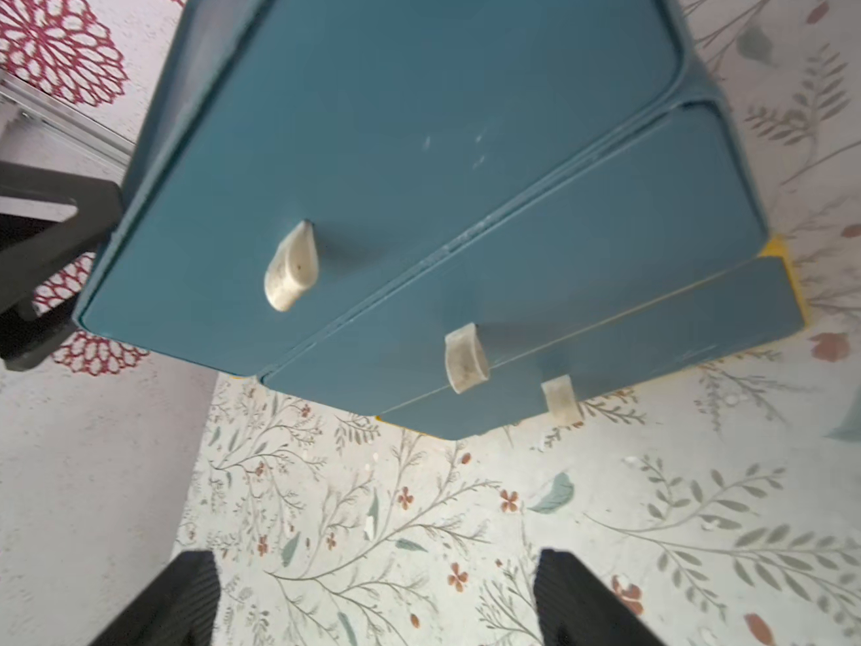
1. distance left right from fingers to the pale handle at (291, 266)? (Unit: meters) Answer in a sentence.
To be in line with the pale handle at (291, 266), the fingertips should slide 0.023 m left.
